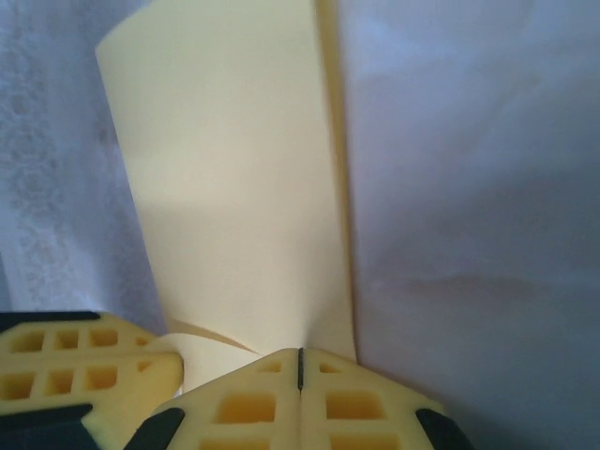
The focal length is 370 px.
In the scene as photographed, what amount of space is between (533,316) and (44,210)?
316mm

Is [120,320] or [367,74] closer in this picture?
[367,74]

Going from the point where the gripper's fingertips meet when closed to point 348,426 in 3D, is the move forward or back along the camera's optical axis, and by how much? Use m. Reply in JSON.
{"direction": "back", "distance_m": 0.035}

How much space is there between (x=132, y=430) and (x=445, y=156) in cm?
13.3

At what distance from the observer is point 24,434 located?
10.4 centimetres

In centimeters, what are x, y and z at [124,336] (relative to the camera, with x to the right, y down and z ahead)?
(-6.9, 4.2, 14.5)

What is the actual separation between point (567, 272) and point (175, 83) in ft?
0.362

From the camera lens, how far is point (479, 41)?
0.179 ft

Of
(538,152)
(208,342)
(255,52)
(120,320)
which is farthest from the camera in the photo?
(120,320)

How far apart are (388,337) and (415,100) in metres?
0.047

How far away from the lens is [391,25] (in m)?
0.064

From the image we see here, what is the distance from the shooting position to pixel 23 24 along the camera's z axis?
0.722 feet

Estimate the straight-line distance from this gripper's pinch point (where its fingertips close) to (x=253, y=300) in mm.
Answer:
25

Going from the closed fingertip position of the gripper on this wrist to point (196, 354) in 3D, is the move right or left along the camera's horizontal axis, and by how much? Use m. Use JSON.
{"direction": "left", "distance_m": 0.040}

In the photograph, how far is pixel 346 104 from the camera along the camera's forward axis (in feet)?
0.239

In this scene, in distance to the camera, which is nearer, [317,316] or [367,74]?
[367,74]

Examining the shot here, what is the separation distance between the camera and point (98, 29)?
148mm

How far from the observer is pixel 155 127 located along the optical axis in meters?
0.128

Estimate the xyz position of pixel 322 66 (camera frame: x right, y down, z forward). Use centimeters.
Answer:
(0.5, -3.3, 7.4)

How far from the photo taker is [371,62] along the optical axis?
0.221 ft

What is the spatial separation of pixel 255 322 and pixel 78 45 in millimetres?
153

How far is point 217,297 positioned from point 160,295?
45 mm

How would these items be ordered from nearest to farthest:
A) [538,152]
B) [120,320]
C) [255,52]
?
[538,152]
[255,52]
[120,320]

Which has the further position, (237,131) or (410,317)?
(237,131)

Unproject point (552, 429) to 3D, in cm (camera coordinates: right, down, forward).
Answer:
(4.0, 3.2, 5.8)

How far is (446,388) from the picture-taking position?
2.72 inches

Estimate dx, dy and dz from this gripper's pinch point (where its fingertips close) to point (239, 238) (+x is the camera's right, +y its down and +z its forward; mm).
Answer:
(-18, -33, 13)
